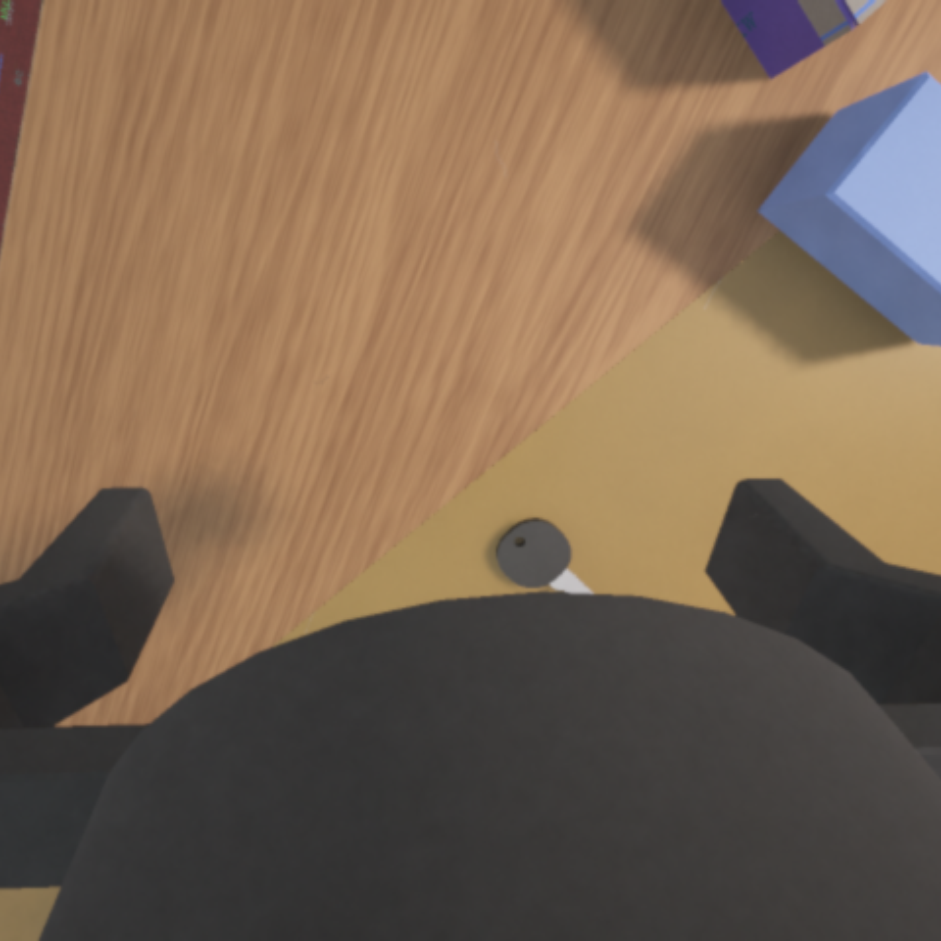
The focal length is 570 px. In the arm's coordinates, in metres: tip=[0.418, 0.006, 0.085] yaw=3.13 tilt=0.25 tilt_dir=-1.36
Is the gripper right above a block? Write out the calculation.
Block: at (920, 216)
Going straight down, the gripper lands at: (436, 426)
Offset right in the picture ≈ 0.118 m
Offset up in the picture ≈ 0.059 m
Picture right, in the arm's axes = (cos(yaw), sin(yaw)) = (cos(3.13), sin(3.13)) = (-1.000, 0.012)
Picture up, in the arm's axes = (-sin(yaw), cos(yaw)) = (-0.012, -1.000)
Move = offset right × picture right + offset up × picture up = 0.118 × (-1.000, 0.012) + 0.059 × (-0.012, -1.000) = (-0.119, -0.058) m
New position = tip + move = (0.418, 0.006) + (-0.119, -0.058) = (0.299, -0.052) m
Distance to move = √((-0.119)² + (-0.058)²) = 0.132 m
Lined up (within 0.02 m)? 0.132 ≥ 0.02, so no
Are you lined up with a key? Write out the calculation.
Key: at (538, 557)
Going straight down, the gripper lands at: (436, 426)
Offset right in the picture ≈ 0.037 m
Offset up in the picture ≈ -0.048 m
Picture right, in the arm's axes = (cos(yaw), sin(yaw)) = (cos(3.13), sin(3.13)) = (-1.000, 0.012)
Picture up, in the arm's axes = (-sin(yaw), cos(yaw)) = (-0.012, -1.000)
Move = offset right × picture right + offset up × picture up = 0.037 × (-1.000, 0.012) + (-0.048) × (-0.012, -1.000) = (-0.036, 0.048) m
New position = tip + move = (0.418, 0.006) + (-0.036, 0.048) = (0.382, 0.054) m
Distance to move = √((-0.036)² + 0.048²) = 0.060 m
Lined up (within 0.02 m)? 0.060 ≥ 0.02, so no
